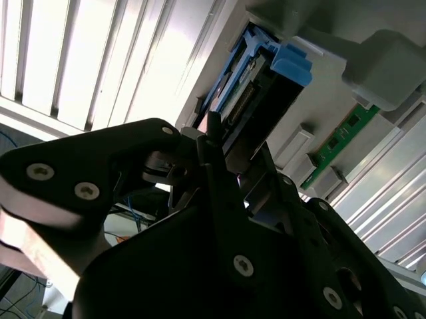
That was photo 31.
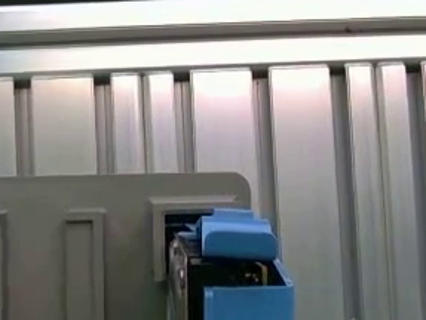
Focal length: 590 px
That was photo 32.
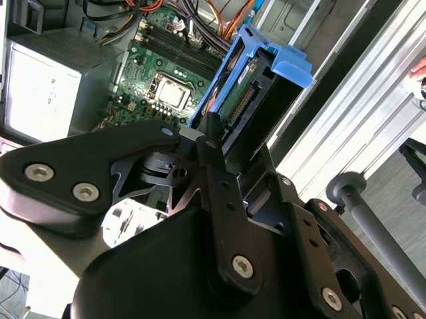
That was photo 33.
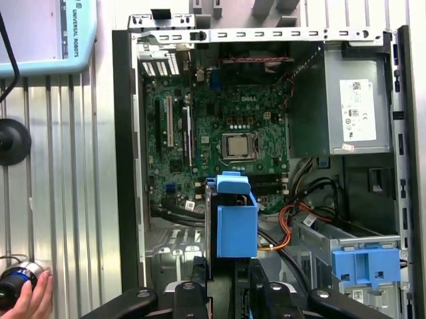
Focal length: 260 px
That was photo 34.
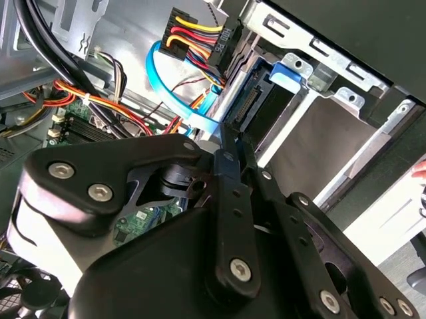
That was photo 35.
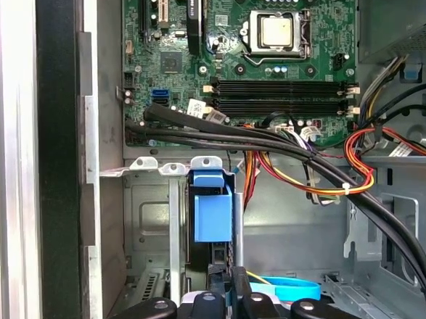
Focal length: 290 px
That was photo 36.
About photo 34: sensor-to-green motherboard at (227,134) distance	45.9 centimeters.
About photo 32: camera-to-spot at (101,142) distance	29.1 centimeters.
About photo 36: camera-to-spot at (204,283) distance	16.5 centimeters.
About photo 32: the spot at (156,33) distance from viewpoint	29.9 centimeters.
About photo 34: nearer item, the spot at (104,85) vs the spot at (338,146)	The spot at (338,146).
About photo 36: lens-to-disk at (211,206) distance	15.9 centimeters.
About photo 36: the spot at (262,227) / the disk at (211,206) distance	17.8 centimeters.
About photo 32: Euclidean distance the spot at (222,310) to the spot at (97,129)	18.2 centimeters.
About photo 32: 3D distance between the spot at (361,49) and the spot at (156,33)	10.5 centimeters.
